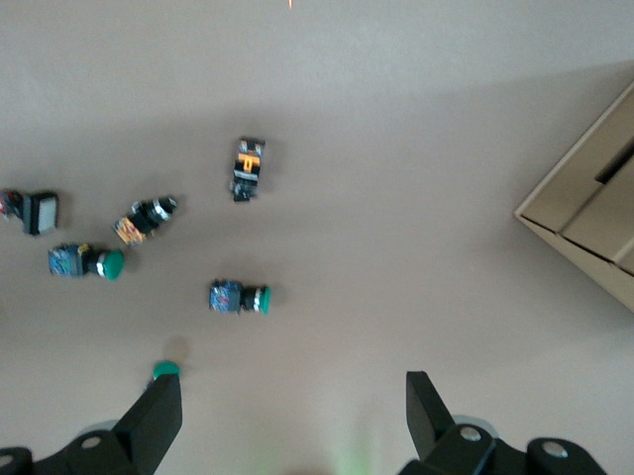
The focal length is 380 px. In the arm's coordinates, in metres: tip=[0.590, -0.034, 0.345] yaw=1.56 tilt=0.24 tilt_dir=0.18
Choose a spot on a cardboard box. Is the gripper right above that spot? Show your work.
Cardboard box: pixel (594, 227)
Going straight down, the gripper lands at: (295, 191)
Error right in the picture ~ 0.315 m
Error up in the picture ~ -0.016 m
Picture right, in the arm's axes = (cos(yaw), sin(yaw)) = (cos(1.56), sin(1.56)) = (0.011, 1.000)
Picture up, in the arm's axes = (-sin(yaw), cos(yaw)) = (-1.000, 0.011)
Move = error right * picture right + error up * picture up = 0.315 * (0.011, 1.000) + (-0.016) * (-1.000, 0.011) = (0.019, 0.315) m
Target = tip + move = (0.590, -0.034) + (0.019, 0.315) = (0.609, 0.281) m
Length of the move = sqrt(0.019**2 + 0.315**2) = 0.316 m
Lined up (within 0.02 m)? 0.316 >= 0.02, so no
